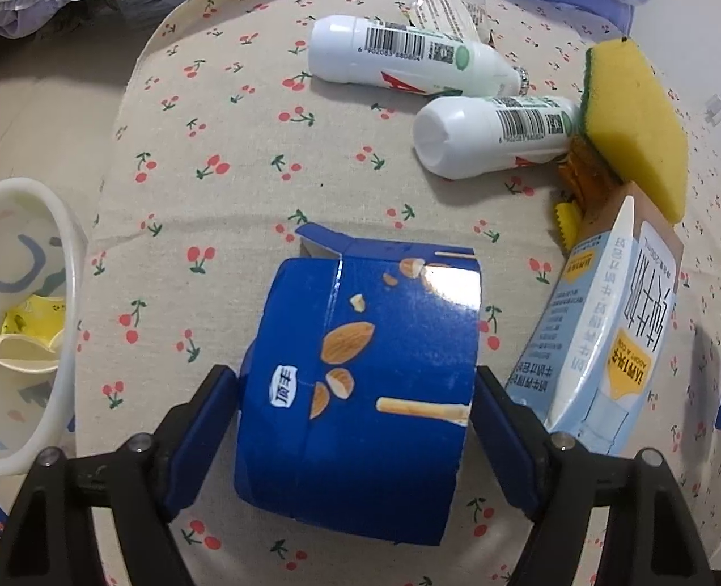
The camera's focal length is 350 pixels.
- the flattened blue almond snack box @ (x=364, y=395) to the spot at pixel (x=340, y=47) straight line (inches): 6
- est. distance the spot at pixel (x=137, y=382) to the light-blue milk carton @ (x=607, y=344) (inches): 7
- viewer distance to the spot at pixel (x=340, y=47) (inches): 5
